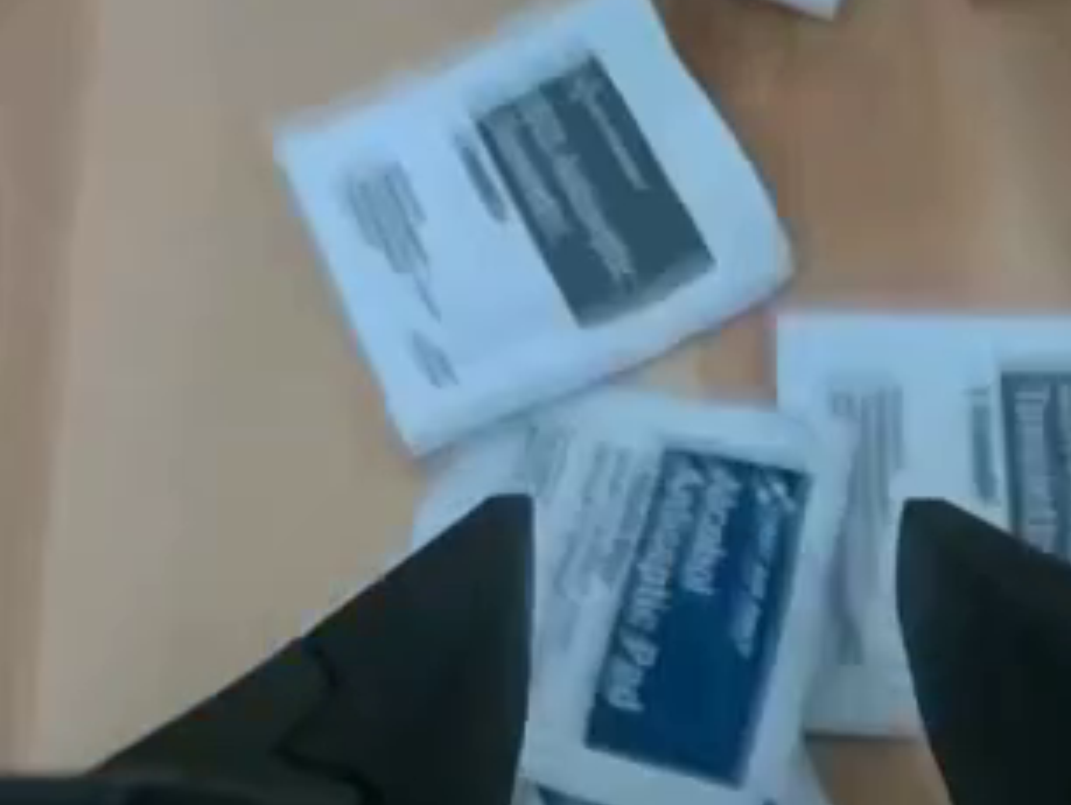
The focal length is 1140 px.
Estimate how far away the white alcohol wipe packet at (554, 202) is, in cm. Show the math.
Physical size ≈ 5.6 cm
Opposite edges: (345, 300), (723, 125)
Apparent size = √((723 - 345)² + (300 - 125)²) = 417 px
Depth = focal length · physical size / apparent size = 1140 · 5.6 / 417 = 15.3 cm
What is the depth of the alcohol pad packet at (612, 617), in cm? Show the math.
Physical size ≈ 4.8 cm
Opposite edges: (581, 801), (650, 397)
Apparent size = √((650 - 581)² + (801 - 397)²) = 410 px
Depth = focal length · physical size / apparent size = 1140 · 4.8 / 410 = 13.3 cm
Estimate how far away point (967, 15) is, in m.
0.16
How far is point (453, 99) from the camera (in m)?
0.16
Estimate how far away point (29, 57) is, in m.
0.17
